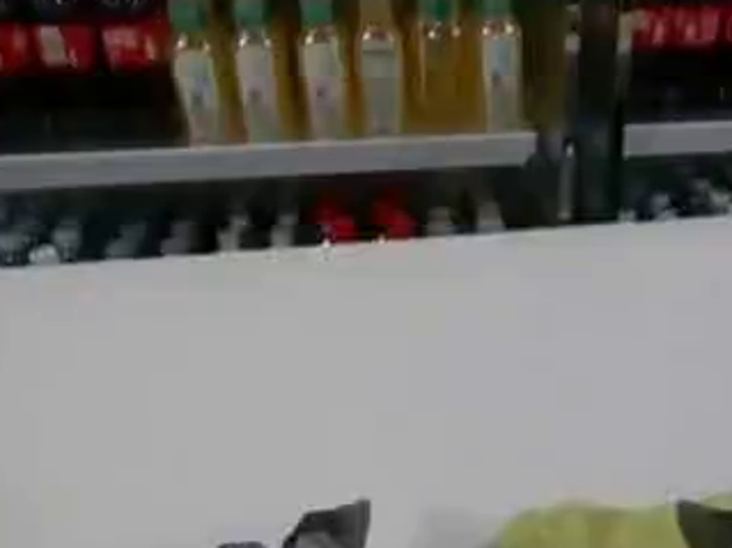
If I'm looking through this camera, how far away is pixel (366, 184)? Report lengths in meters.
Looking through the camera, pixel (366, 184) is about 1.130 meters away.
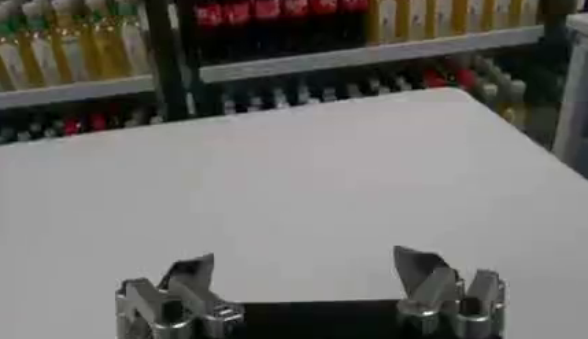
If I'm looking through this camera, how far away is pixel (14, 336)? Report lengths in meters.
Looking through the camera, pixel (14, 336) is about 0.330 meters away.
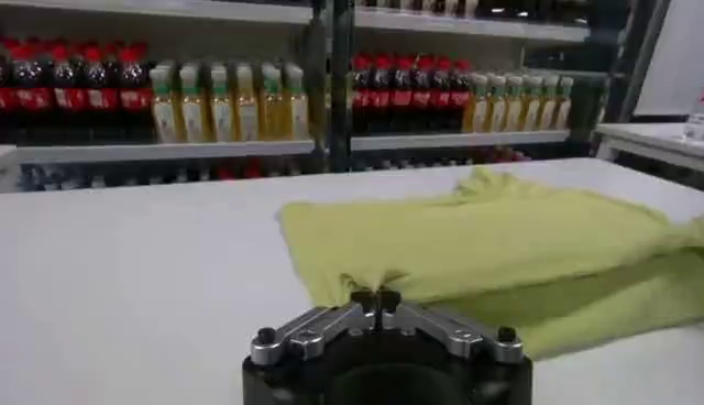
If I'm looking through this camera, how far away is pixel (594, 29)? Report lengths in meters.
Looking through the camera, pixel (594, 29) is about 1.255 meters away.
